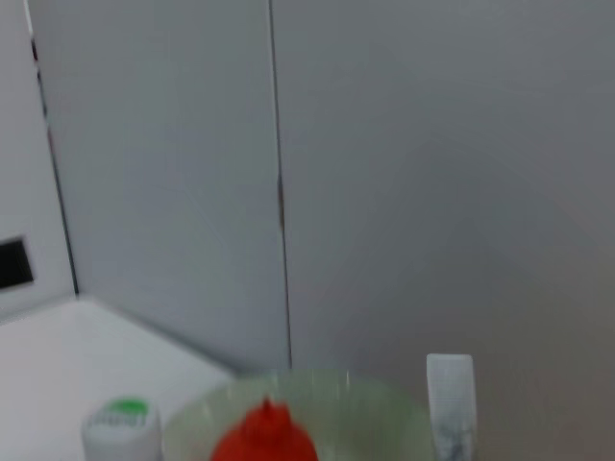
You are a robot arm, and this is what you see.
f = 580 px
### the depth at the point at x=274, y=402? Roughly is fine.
Roughly 49 cm.

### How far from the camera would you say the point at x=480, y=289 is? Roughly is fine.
Roughly 40 cm.

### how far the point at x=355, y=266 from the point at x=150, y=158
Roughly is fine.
Roughly 28 cm.

